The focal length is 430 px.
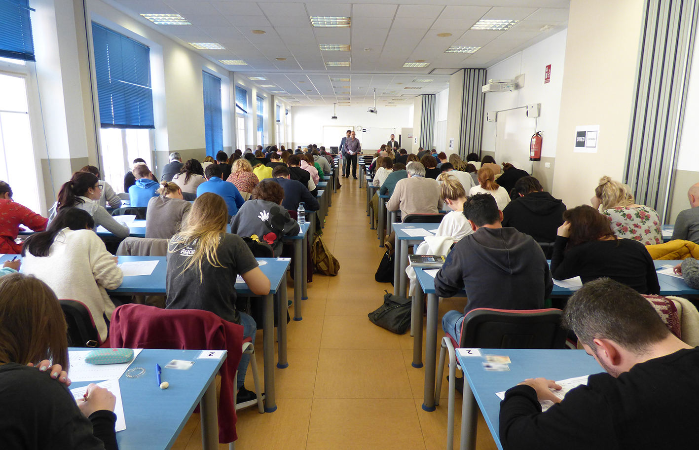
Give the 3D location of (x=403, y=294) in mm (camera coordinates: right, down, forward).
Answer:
(504, 654, 4000)

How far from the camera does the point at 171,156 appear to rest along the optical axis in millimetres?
6793

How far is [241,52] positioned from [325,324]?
688cm

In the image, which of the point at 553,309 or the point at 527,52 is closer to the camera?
the point at 553,309

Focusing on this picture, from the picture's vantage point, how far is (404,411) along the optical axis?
2.47 m

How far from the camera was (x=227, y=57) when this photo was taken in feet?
30.6

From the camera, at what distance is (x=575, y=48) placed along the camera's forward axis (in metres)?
5.12

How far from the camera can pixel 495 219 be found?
7.11 feet

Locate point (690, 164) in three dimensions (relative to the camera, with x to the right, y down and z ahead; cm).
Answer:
(314, -56, 393)

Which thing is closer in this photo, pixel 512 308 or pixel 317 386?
pixel 512 308

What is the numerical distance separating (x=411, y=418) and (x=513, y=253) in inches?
44.0

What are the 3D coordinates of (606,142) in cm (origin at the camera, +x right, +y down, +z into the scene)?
(276, -89, 460)

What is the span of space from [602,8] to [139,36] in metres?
6.54

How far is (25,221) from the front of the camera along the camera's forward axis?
3.23 metres

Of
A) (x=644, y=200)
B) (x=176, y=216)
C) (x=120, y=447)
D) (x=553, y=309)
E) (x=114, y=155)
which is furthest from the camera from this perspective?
(x=114, y=155)

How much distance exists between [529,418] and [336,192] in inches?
428

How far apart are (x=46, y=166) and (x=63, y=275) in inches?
150

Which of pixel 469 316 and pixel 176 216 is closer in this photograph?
pixel 469 316

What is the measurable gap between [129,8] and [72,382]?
6198mm

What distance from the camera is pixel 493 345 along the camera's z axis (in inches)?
74.6

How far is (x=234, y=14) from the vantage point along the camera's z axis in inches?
234

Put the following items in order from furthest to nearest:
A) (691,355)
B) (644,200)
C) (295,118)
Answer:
(295,118)
(644,200)
(691,355)

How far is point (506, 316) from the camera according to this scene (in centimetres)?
182
